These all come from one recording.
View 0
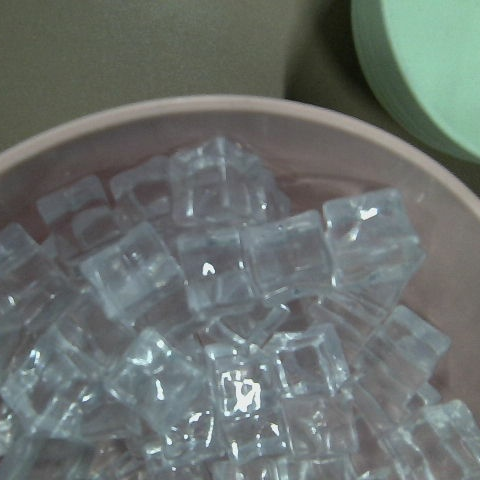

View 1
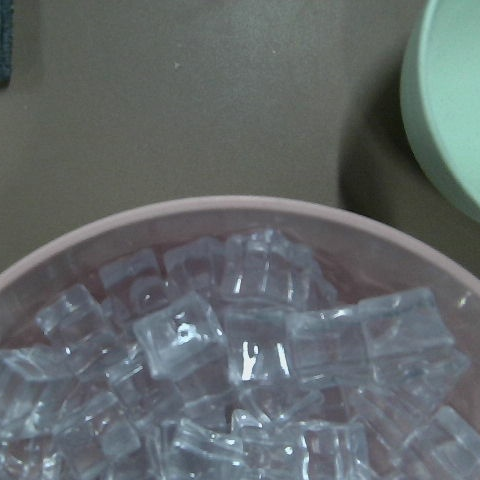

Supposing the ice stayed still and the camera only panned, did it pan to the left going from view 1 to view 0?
yes
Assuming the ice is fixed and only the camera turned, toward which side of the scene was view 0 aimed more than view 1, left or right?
left
